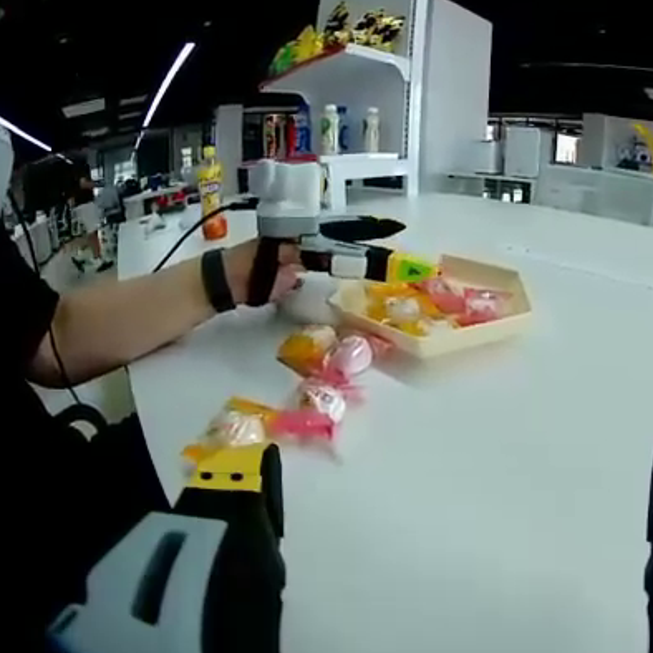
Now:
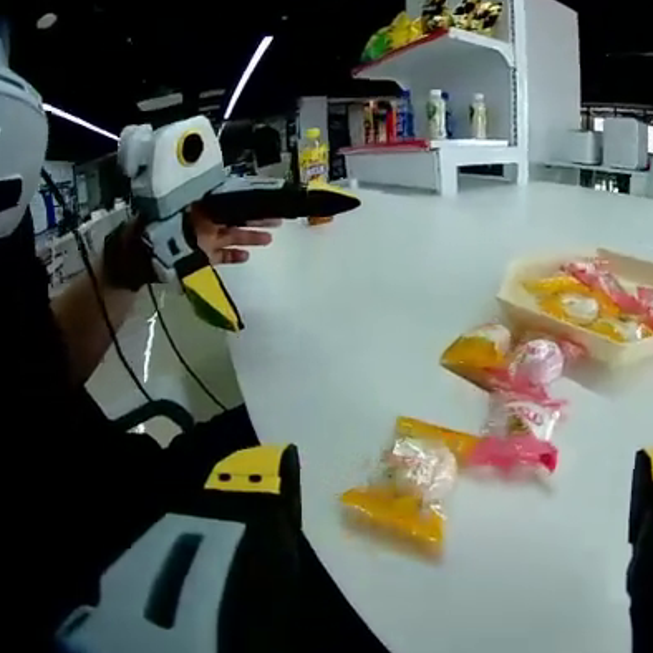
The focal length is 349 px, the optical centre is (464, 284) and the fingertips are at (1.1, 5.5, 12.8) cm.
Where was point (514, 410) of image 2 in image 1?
[308, 390]
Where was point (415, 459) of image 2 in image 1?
[229, 423]
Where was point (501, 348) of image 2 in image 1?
[320, 344]
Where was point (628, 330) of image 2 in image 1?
[434, 326]
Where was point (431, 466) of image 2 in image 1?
[241, 429]
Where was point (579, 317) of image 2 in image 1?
[396, 316]
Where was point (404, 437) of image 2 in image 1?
[229, 410]
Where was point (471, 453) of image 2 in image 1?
[274, 422]
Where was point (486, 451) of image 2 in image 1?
[284, 421]
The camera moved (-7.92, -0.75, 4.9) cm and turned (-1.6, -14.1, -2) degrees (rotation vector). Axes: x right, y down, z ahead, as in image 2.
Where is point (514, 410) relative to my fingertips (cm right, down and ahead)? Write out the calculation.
Same point in image 1: (308, 390)
Lens distortion: too large to triangulate
Estimated depth ≈ 18.3 cm
Right of the camera ≈ 2.8 cm
Down from the camera ≈ 6.9 cm
From the fingertips = (right, down, depth) - fingertips = (2.8, 6.9, 18.3) - (1.1, 5.5, 12.8) = (1.7, 1.4, 5.5) cm
Would closing now pinch that exact spot? no
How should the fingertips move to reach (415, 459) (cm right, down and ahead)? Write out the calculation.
Same point in image 1: (229, 423)
Lens distortion: too large to triangulate
Estimated depth ≈ 15.3 cm
Right of the camera ≈ -2.4 cm
Down from the camera ≈ 8.5 cm
From the fingertips = (right, down, depth) - fingertips = (-2.4, 8.5, 15.3) - (1.1, 5.5, 12.8) = (-3.5, 3.0, 2.5) cm
Would closing now pinch that exact spot? no
